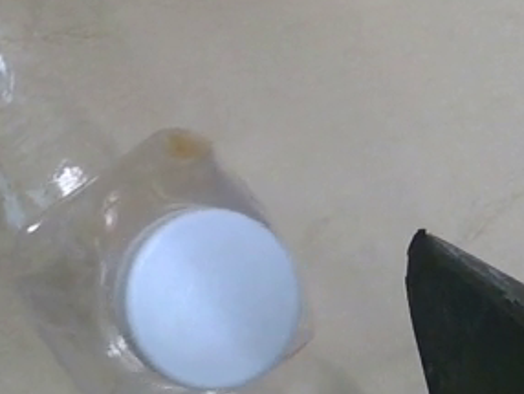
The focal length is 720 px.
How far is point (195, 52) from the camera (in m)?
0.40
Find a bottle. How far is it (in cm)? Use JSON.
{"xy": [156, 279], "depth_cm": 15.1}
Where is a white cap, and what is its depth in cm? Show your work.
Location: (209, 288)
Edges: (182, 213), (239, 385)
Size in pixels = √((239 - 182)² + (385 - 213)²) = 181 px
Real size ≈ 3.8 cm
Depth = focal length · real size / size in pixels = 720 · 3.8 / 181 = 15.1 cm
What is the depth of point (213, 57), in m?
0.40
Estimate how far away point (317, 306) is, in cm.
40.1
